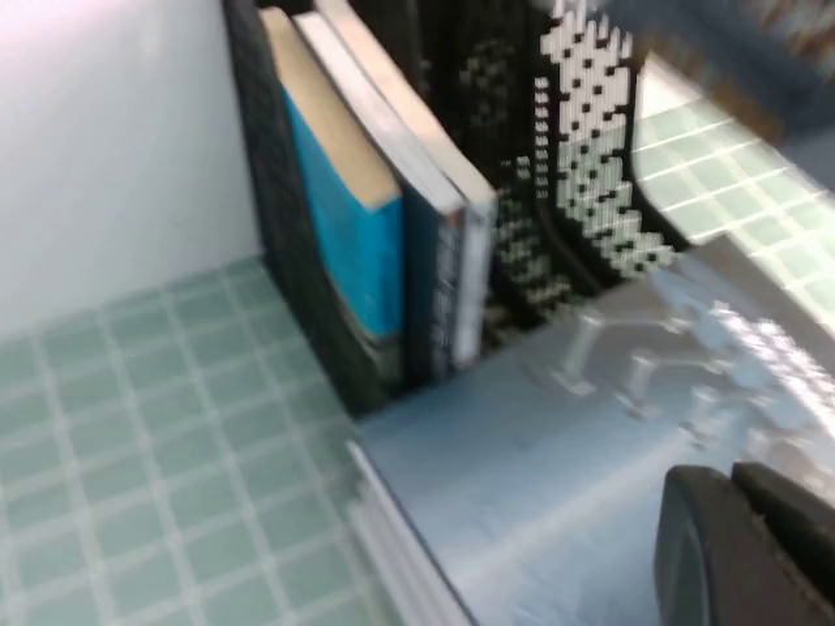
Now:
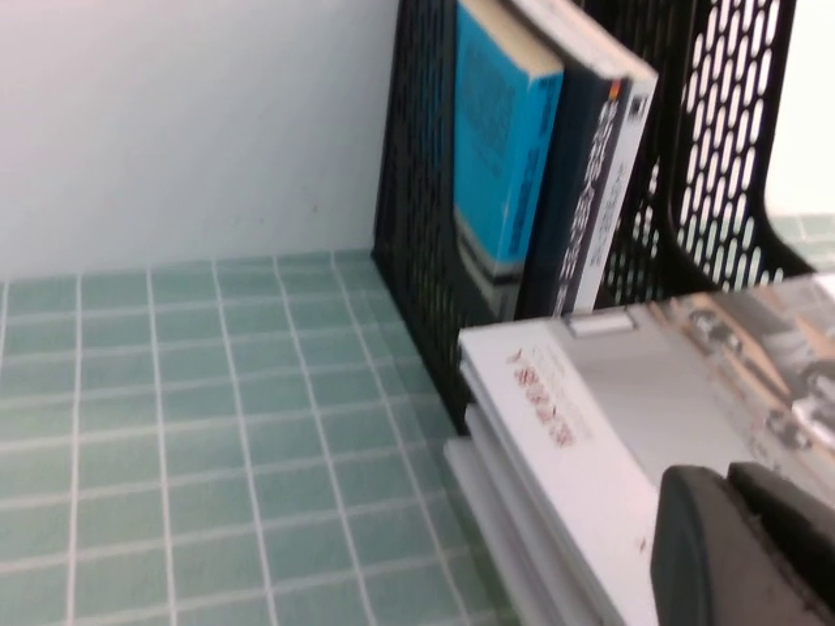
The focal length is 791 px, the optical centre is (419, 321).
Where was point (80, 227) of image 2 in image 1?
out of view
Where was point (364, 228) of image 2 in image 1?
[248, 234]
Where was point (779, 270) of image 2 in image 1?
[659, 234]
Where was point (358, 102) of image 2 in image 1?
[211, 129]
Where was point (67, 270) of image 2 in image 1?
out of view
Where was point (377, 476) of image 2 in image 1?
[301, 520]
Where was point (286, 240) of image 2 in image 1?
[171, 264]
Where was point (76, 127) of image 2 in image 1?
out of view
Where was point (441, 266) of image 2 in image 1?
[327, 304]
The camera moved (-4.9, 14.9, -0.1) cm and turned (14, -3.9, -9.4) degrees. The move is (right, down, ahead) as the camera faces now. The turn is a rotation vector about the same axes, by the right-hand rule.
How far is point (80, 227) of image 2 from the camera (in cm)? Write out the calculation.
In image 1: out of view, so can't triangulate
Depth ≈ 58.2 cm
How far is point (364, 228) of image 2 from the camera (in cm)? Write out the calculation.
In image 1: (248, 234)
Lens distortion: small
Corrected for the turn = (248, 234) rotated by (-14, 3.9, 9.4) degrees = (304, 405)
Parallax in y = 405 − 228 = 177 px
Pixels from centre = 405 − 321 = 84 px
Depth = (focal length × move down − pixels from centre × move ahead) ÷ parallax = (791 × 14.9 − 84 × (-0.1)) ÷ 177 = (11785.9 − (-8.4)) ÷ 177 = 11794.3 ÷ 177 = 66.6 cm
